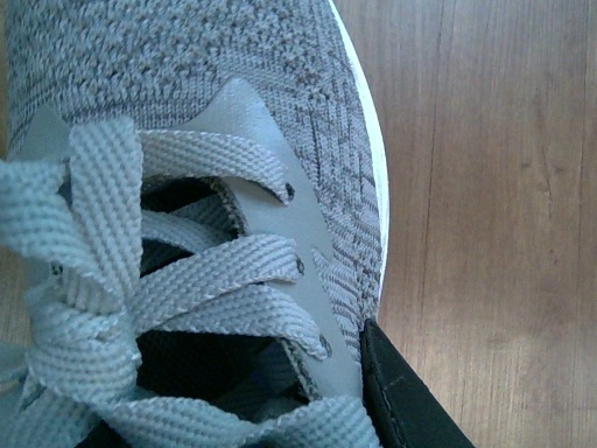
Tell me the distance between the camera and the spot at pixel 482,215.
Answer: 10.1 inches.
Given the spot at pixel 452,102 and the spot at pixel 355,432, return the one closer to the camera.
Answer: The spot at pixel 355,432.
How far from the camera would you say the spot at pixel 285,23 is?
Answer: 3.6 inches.
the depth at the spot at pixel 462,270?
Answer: 9.8 inches.
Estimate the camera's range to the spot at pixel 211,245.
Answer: 2.8 inches.
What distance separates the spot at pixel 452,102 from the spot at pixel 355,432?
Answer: 9.2 inches.
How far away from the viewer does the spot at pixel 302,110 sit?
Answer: 3.5 inches.
